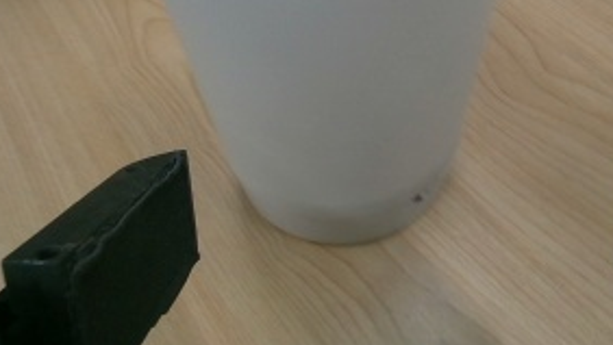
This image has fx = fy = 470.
**In three-dimensional space, how far apart are pixel (x=109, y=304) and pixel (x=564, y=202)? (in cm) Answer in a sentence.**
The real-world distance between pixel (x=109, y=304) and pixel (x=564, y=202) is approximately 15.3 cm.

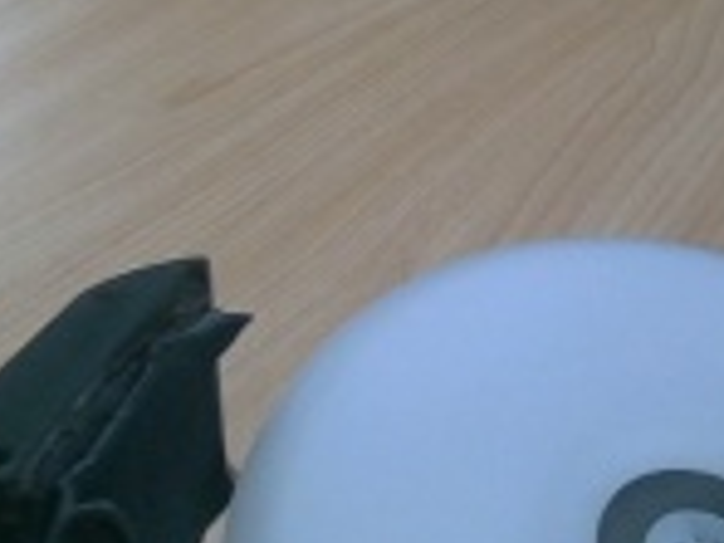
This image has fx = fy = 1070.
**In three-dimensional space, how far apart are pixel (x=594, y=207) and pixel (x=672, y=95)? (in cm) Answer in a sentence.**
The real-world distance between pixel (x=594, y=207) and pixel (x=672, y=95) is approximately 7.4 cm.

